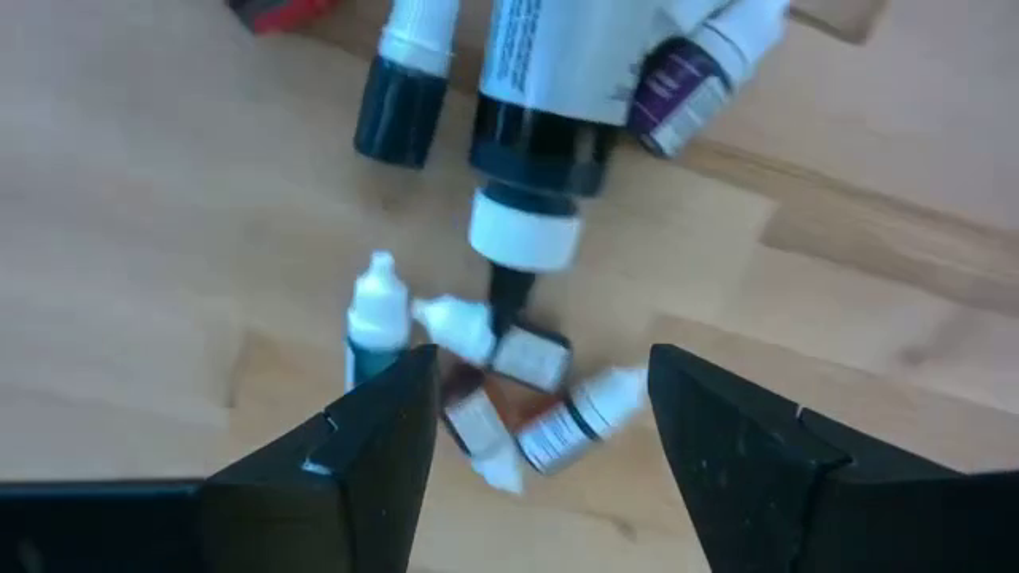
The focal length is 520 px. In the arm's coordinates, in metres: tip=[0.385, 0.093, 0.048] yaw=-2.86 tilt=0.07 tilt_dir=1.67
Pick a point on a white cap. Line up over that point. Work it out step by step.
White cap: pixel (454, 319)
Where the gripper would land: (545, 273)
Offset right in the picture: about -0.026 m
Offset up in the picture: about -0.008 m
Picture right, in the arm's axes = (cos(yaw), sin(yaw)) = (cos(-2.86), sin(-2.86)) = (-0.961, -0.278)
Picture up, in the arm's axes = (-sin(yaw), cos(yaw)) = (0.278, -0.961)
Move = offset right * picture right + offset up * picture up = -0.026 * (-0.961, -0.278) + (-0.008) * (0.278, -0.961) = (0.023, 0.015) m
Goal = tip + move = (0.385, 0.093) + (0.023, 0.015) = (0.408, 0.108) m
Length of the move = sqrt(0.023^2 + 0.015^2) = 0.027 m
Lined up already (within 0.02 m)? 0.027 >= 0.02, so no
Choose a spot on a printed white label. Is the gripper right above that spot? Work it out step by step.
Printed white label: pixel (564, 53)
Where the gripper would land: (545, 273)
Offset right in the picture: about 0.000 m
Offset up in the picture: about 0.062 m
Picture right, in the arm's axes = (cos(yaw), sin(yaw)) = (cos(-2.86), sin(-2.86)) = (-0.961, -0.278)
Picture up, in the arm's axes = (-sin(yaw), cos(yaw)) = (0.278, -0.961)
Move = offset right * picture right + offset up * picture up = 0.000 * (-0.961, -0.278) + 0.062 * (0.278, -0.961) = (0.017, -0.060) m
Goal = tip + move = (0.385, 0.093) + (0.017, -0.060) = (0.402, 0.033) m
Length of the move = sqrt(0.017^2 + (-0.060)^2) = 0.062 m
Lined up (within 0.02 m)? 0.062 >= 0.02, so no
